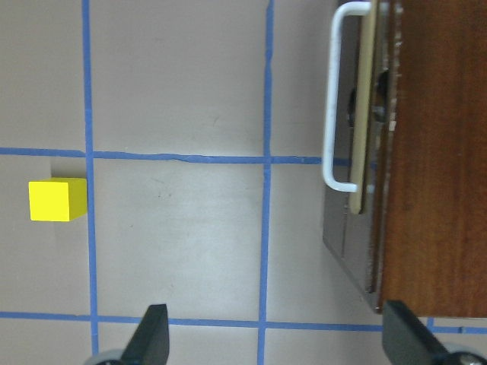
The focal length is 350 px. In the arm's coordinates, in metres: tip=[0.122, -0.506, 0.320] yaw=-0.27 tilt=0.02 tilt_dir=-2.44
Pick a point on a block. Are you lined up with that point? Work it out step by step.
Block: pixel (56, 198)
Spot straight below the gripper: (257, 197)
Offset right in the image: about -0.246 m
Offset up in the image: about 0.010 m
Image right, in the arm's axes = (cos(yaw), sin(yaw)) = (cos(-0.27), sin(-0.27)) = (0.964, -0.267)
Image up, in the arm's axes = (-sin(yaw), cos(yaw)) = (0.267, 0.964)
Move = offset right * image right + offset up * image up = -0.246 * (0.964, -0.267) + 0.010 * (0.267, 0.964) = (-0.234, 0.075) m
New position = tip + move = (0.122, -0.506) + (-0.234, 0.075) = (-0.112, -0.431) m
Distance to move = sqrt((-0.234)^2 + 0.075^2) = 0.246 m
Lined up (within 0.02 m)? 0.246 >= 0.02, so no
